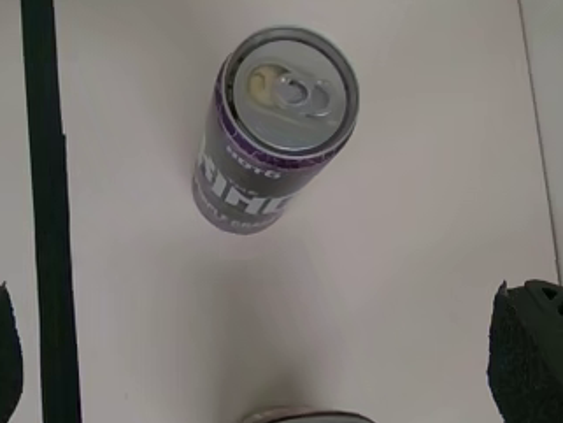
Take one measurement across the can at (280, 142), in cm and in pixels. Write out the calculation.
Actual size ≈ 5.2 cm
Edges: (216, 83), (316, 174)
Size in pixels = √((316 − 216)² + (174 − 83)²) = 135 px
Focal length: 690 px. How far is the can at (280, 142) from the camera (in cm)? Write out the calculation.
Distance = focal length × actual size ÷ size in pixels = 690 × 5.2 ÷ 135 = 26.6 cm
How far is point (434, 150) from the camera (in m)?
0.443
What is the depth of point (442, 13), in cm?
45.9
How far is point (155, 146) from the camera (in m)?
0.404
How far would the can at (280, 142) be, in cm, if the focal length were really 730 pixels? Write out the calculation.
Distance = focal length × actual size ÷ size in pixels = 730 × 5.2 ÷ 135 = 28.1 cm
